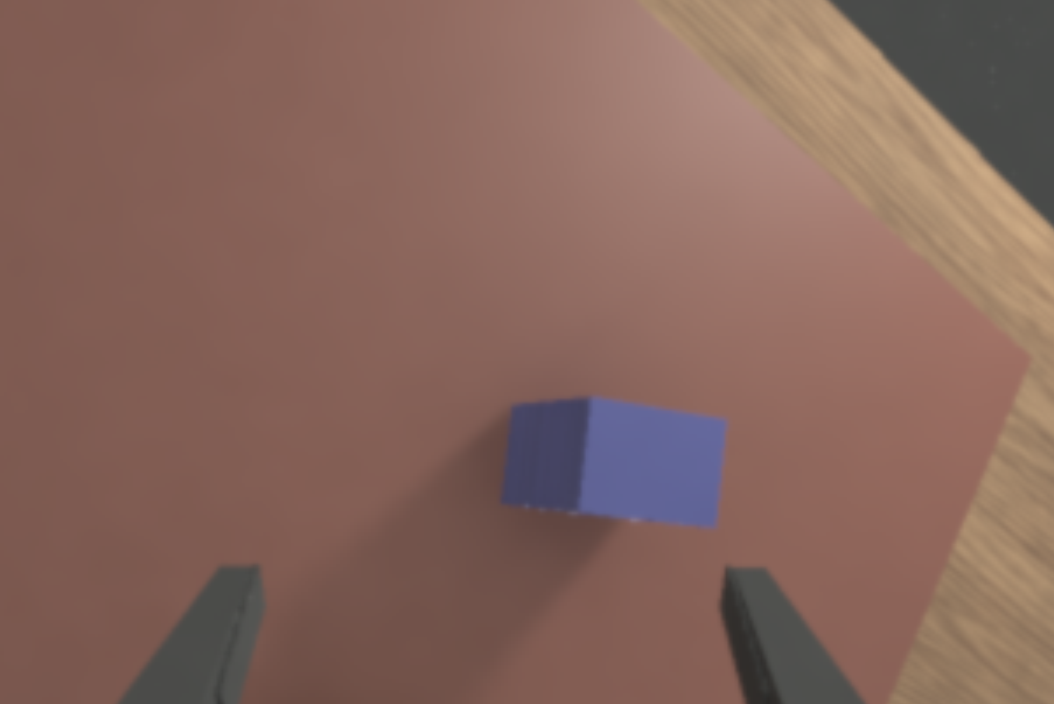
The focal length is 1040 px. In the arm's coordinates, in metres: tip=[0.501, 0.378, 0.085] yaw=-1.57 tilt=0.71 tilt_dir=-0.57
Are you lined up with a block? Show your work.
Block: at (614, 460)
Going straight down, the gripper lands at: (322, 538)
Error right in the image ≈ 0.066 m
Error up in the image ≈ 0.023 m
Image right, in the arm's axes = (cos(yaw), sin(yaw)) = (cos(-1.57), sin(-1.57)) = (0.001, -1.000)
Image up, in the arm's axes = (-sin(yaw), cos(yaw)) = (1.000, 0.001)
Move = error right × image right + error up × image up = 0.066 × (0.001, -1.000) + 0.023 × (1.000, 0.001) = (0.023, -0.066) m
New position = tip + move = (0.501, 0.378) + (0.023, -0.066) = (0.524, 0.312) m
Length of the move = √(0.023² + (-0.066)²) = 0.070 m
Lined up (within 0.02 m)? 0.070 ≥ 0.02, so no
